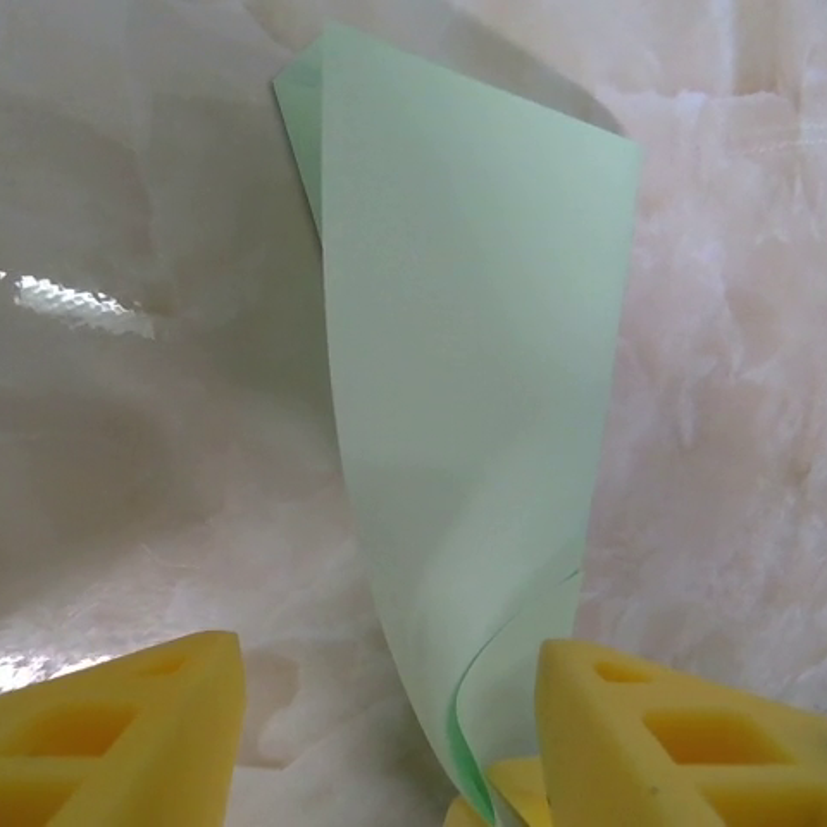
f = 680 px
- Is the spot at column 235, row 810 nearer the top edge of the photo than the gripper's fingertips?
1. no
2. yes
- 1. no
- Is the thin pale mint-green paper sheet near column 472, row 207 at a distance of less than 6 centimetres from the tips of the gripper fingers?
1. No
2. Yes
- 1. No
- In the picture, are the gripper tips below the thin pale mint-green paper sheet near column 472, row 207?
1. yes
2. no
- 1. yes
